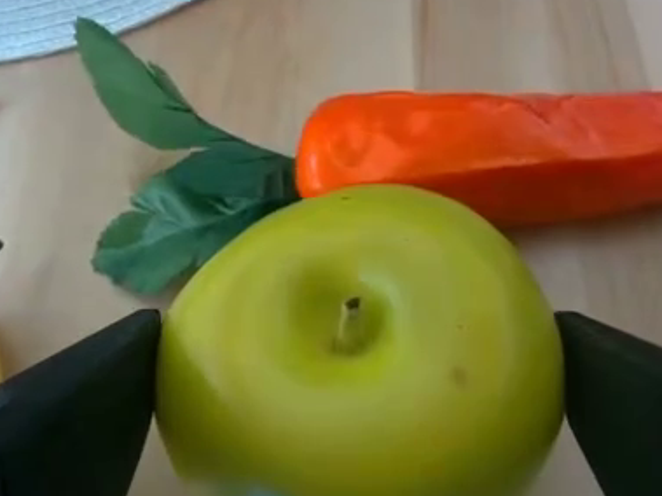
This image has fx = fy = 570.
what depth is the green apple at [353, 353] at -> Approximately 90 mm.
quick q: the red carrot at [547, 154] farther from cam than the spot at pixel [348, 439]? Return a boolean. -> True
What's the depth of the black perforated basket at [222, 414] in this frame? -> I can't answer that: there isn't a black perforated basket in the photo.
